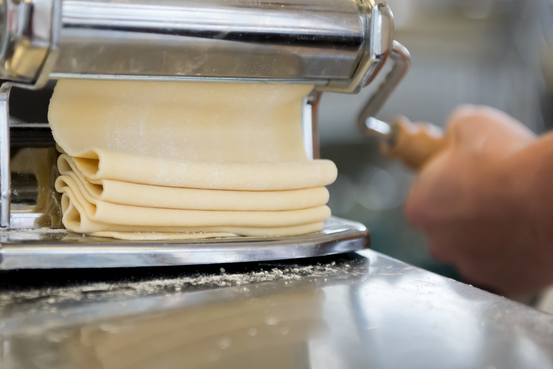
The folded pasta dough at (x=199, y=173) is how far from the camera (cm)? ~43.2 cm
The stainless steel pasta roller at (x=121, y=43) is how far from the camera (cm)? ~40.4 cm
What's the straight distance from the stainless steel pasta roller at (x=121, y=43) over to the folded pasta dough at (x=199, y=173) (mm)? ~63 mm
